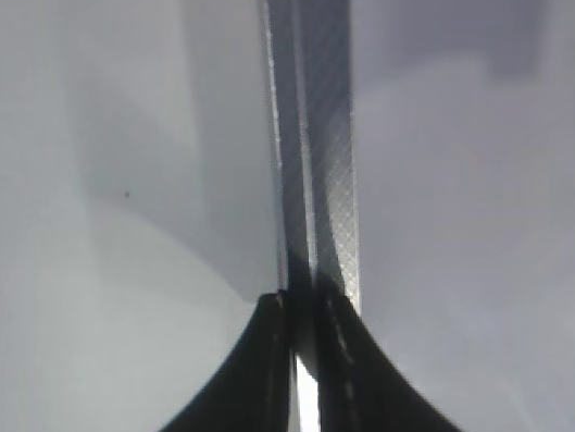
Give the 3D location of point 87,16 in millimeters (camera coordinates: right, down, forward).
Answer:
(-37, -37, 99)

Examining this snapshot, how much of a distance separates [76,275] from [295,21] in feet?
0.235

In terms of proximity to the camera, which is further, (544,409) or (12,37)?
(544,409)

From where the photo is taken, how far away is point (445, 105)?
11.1cm

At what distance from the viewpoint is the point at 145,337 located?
0.127 meters

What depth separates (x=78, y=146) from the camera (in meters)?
0.108

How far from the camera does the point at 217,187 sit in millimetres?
112

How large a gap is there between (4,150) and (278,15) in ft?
0.198

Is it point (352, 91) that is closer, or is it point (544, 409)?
point (352, 91)

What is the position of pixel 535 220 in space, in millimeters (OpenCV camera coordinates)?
(56, 1, 122)

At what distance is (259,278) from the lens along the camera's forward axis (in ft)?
0.396

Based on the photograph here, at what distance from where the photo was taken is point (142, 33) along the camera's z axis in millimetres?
101

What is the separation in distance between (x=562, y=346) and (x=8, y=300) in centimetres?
13.2

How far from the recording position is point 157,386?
132mm

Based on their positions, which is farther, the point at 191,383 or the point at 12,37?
the point at 191,383

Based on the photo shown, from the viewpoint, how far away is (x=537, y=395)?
14.1 cm

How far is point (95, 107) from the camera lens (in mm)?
106

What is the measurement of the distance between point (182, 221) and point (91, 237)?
0.020 m

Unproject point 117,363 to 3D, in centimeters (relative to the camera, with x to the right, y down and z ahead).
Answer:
(-4.0, 3.5, 12.9)

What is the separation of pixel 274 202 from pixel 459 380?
68 millimetres
